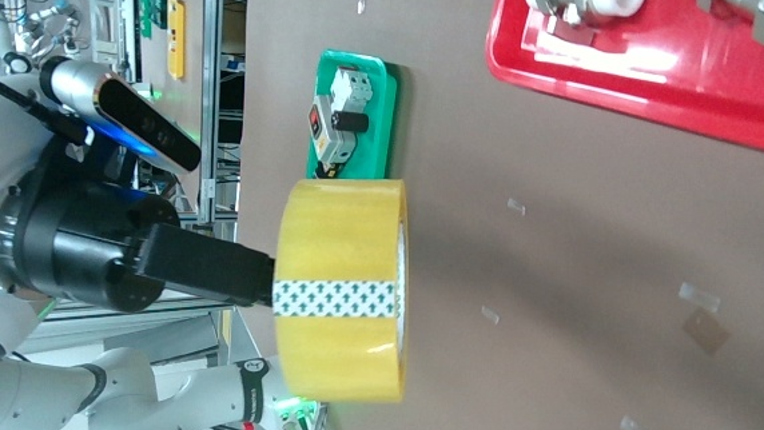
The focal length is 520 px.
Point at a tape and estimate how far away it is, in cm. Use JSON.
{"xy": [339, 287], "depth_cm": 22.2}
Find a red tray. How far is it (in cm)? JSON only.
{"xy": [681, 67], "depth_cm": 38.1}
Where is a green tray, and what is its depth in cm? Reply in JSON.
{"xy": [369, 160], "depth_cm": 79.9}
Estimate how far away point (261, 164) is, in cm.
133.0
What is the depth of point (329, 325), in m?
0.223
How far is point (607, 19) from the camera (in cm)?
41.1
